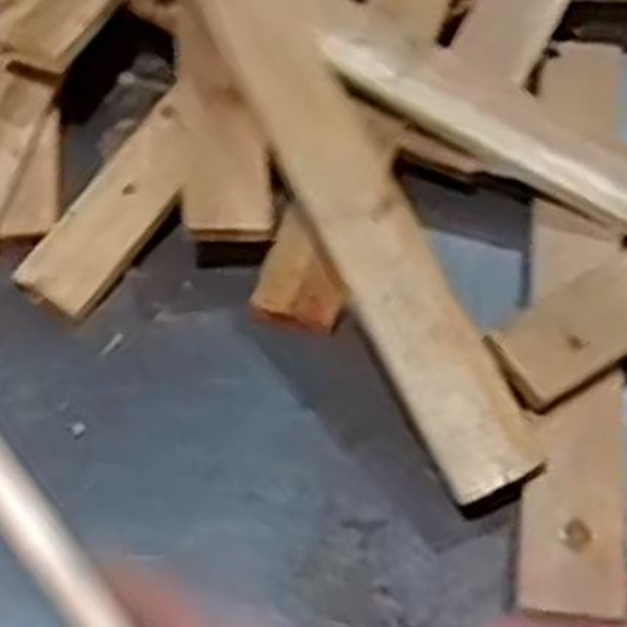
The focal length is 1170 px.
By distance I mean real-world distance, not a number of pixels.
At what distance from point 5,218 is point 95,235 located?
0.239ft

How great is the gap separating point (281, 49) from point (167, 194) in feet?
0.423

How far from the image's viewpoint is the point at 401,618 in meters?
0.686

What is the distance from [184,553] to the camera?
27.89 inches

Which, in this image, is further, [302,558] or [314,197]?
[314,197]

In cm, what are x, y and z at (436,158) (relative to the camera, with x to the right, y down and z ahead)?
(8.8, -11.0, 88.0)

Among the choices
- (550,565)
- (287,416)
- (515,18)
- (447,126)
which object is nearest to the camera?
(550,565)

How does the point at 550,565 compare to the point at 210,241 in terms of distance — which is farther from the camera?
the point at 210,241

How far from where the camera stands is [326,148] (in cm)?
82.4

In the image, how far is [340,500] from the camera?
73.6cm

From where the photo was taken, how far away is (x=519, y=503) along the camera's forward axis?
28.49 inches

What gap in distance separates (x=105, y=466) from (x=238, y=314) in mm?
146

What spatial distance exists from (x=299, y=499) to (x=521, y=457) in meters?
0.139

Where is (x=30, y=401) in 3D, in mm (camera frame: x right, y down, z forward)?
(-190, 58, 770)

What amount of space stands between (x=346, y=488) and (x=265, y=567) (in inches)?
2.99

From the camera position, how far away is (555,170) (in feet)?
2.796

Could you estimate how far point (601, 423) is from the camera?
2.479 ft

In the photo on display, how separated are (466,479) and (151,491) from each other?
197 mm

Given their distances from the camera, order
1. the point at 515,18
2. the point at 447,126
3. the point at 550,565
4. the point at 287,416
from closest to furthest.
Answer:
the point at 550,565, the point at 287,416, the point at 447,126, the point at 515,18

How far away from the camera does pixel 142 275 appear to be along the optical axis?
0.837m

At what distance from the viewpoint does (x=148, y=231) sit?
2.736 feet

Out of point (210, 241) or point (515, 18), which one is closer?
point (210, 241)

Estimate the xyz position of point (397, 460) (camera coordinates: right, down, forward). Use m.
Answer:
(0.054, 0.095, 0.757)
